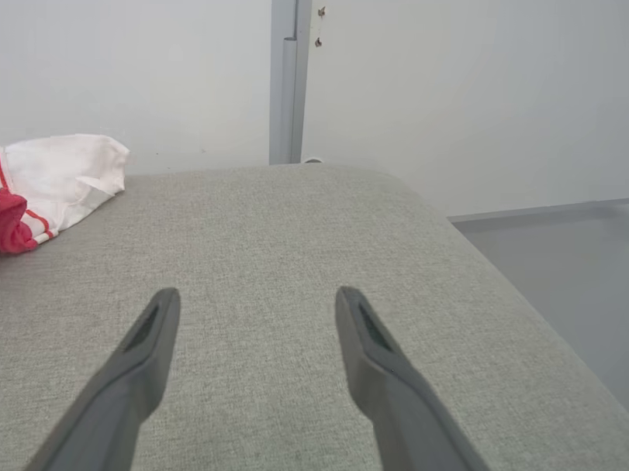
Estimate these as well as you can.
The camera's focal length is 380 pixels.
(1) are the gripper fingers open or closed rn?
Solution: They're open, with nothing between them.
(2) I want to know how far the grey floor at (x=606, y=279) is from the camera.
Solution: 1016 millimeters
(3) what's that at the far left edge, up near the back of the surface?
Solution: white and red cloth
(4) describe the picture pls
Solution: A gripper's two grey fingers reach over a mostly bare grey fabric-like surface, with a bit of cloth at the left and pale walls behind.
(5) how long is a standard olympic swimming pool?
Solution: 50 metres
